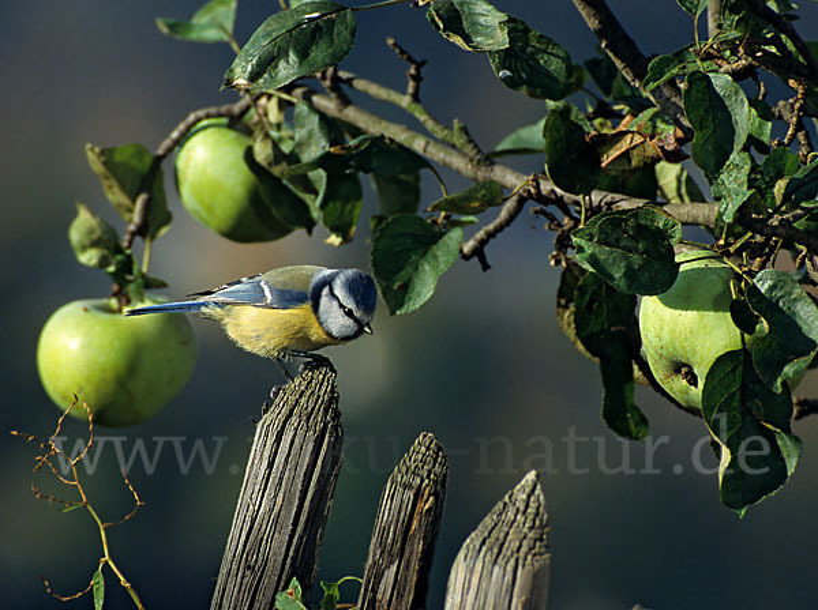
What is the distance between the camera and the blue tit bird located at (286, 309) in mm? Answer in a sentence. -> The blue tit bird located at (286, 309) lies at roughly 677mm from the camera.
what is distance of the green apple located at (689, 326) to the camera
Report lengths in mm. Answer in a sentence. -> In camera coordinates, the green apple located at (689, 326) has a depth of 586mm.
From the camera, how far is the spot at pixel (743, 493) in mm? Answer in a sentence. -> Measured from the camera, the spot at pixel (743, 493) is 558mm away.
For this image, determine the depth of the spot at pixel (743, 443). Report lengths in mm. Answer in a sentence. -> The estimated depth of the spot at pixel (743, 443) from the camera is 564mm.
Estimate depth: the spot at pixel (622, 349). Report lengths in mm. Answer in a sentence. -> The spot at pixel (622, 349) lies at roughly 640mm from the camera.
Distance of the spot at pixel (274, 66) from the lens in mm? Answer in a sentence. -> The distance between the camera and the spot at pixel (274, 66) comes out to 601mm.
